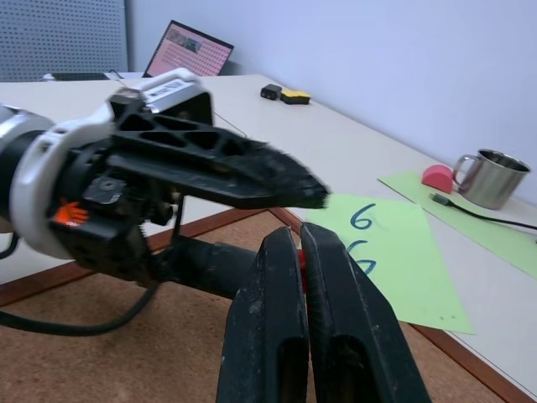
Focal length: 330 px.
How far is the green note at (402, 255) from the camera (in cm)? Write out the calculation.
Actual span: about 20.8 cm
Edge pixels: (345, 194), (472, 330)
Span in pixels = sqrt((472 - 345)^2 + (330 - 194)^2) = 186 px
Depth = focal length * actual span / span in pixels = 330 * 20.8 / 186 = 36.9 cm
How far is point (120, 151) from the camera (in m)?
0.13
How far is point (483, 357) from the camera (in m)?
0.26
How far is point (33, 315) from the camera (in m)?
0.21
